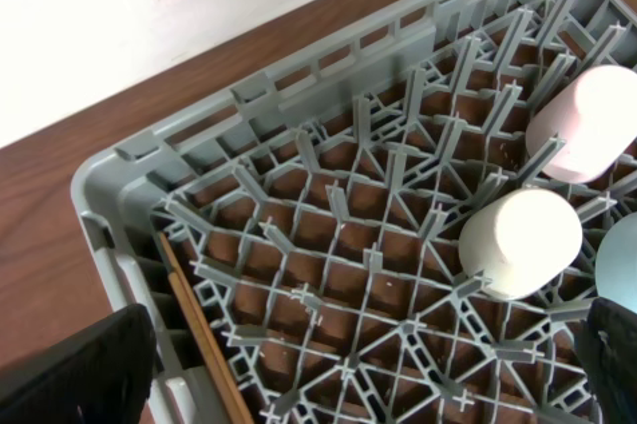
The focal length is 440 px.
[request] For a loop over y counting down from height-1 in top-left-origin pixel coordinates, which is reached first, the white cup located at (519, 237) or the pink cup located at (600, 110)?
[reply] The white cup
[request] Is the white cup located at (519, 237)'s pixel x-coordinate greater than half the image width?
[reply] Yes
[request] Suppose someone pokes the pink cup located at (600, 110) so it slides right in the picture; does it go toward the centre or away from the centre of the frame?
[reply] Away from the centre
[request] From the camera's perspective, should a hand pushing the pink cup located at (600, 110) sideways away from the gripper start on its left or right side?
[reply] Left
